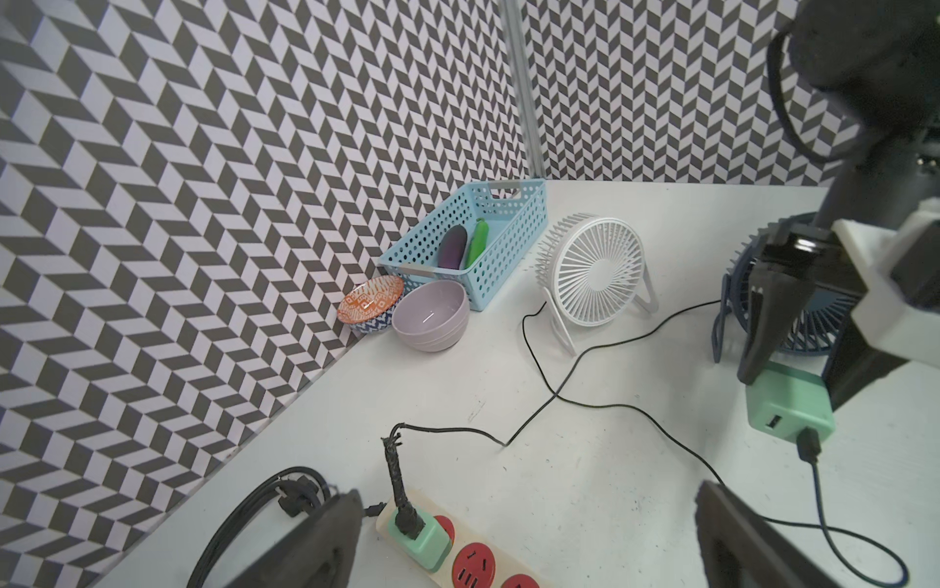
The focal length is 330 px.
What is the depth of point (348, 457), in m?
0.403
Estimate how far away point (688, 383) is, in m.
0.357
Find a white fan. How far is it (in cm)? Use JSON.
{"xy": [592, 264], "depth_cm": 38.9}
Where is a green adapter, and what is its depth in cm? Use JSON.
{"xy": [788, 395], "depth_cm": 20.7}
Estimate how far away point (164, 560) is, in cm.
37.8
